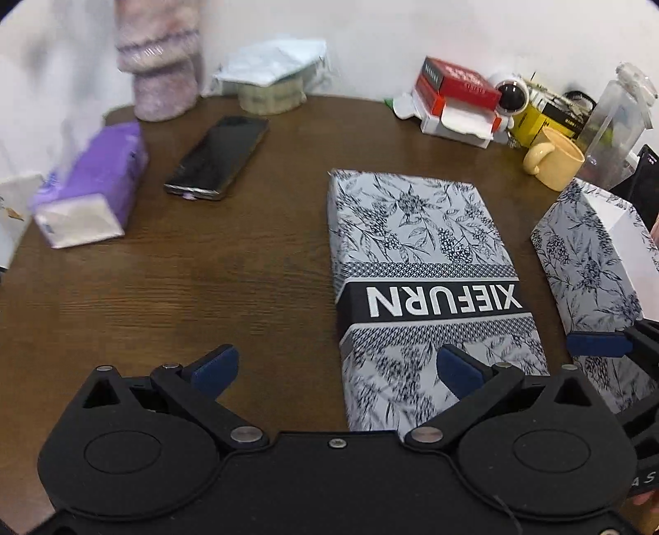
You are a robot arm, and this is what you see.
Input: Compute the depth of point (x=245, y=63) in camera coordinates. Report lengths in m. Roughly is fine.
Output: Close to 0.37 m.
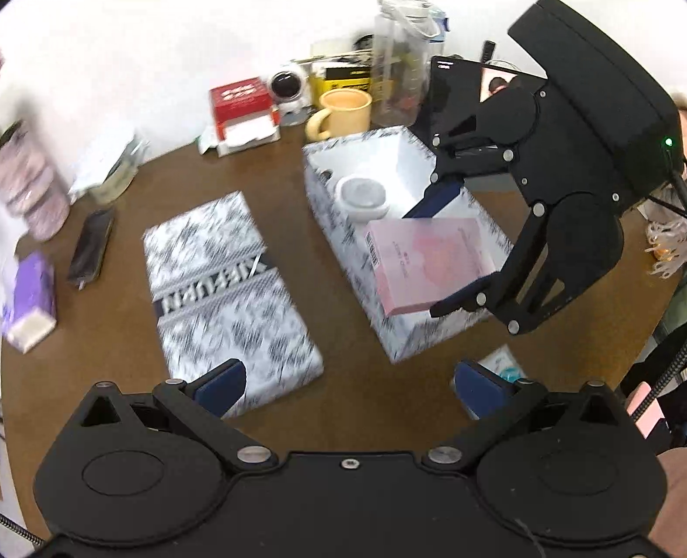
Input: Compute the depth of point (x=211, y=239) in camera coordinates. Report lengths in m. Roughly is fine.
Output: Close to 0.39 m.
